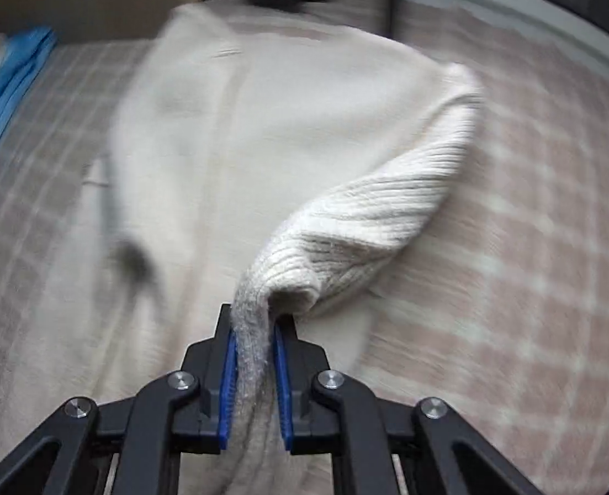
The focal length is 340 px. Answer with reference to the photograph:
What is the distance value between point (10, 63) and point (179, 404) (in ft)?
1.32

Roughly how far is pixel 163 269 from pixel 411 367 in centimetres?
11.8

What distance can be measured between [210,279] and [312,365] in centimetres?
8.0

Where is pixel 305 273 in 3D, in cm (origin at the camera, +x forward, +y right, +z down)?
(10.6, 0.0, 0.8)

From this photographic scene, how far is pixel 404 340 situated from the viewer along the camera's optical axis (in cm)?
13.9

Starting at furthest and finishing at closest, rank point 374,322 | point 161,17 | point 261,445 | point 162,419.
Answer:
point 161,17, point 374,322, point 261,445, point 162,419

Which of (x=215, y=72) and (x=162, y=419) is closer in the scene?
(x=162, y=419)

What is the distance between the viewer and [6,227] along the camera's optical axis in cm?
17.6

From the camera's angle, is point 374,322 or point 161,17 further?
point 161,17

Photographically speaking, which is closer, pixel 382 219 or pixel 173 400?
pixel 173 400

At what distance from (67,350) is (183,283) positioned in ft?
0.28

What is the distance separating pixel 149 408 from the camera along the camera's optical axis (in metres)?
0.06

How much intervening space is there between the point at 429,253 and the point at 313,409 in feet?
0.33

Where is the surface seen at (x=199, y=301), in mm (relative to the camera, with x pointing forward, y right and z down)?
(148, -47, 25)

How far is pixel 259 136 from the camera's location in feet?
0.56

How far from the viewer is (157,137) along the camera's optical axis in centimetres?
16.9

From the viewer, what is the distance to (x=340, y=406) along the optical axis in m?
0.07

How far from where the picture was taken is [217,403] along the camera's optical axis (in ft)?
0.23

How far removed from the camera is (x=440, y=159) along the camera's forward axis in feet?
0.43

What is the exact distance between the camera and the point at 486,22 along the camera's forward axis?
0.19 meters

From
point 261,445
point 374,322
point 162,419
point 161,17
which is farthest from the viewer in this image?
point 161,17

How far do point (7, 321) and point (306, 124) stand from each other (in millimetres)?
226

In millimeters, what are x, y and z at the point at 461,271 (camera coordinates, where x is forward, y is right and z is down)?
(145, 73, 12)
